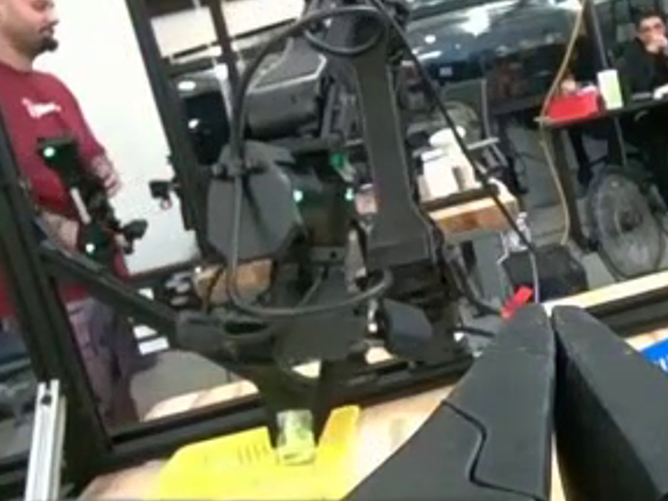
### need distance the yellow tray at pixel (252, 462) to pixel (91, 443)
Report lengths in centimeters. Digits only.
23.9

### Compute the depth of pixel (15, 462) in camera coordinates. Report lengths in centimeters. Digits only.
89.4

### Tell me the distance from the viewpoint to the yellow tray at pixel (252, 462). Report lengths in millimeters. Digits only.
652

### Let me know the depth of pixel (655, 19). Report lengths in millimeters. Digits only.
3964

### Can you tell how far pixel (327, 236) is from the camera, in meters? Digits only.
0.558

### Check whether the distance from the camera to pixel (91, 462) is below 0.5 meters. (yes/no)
no

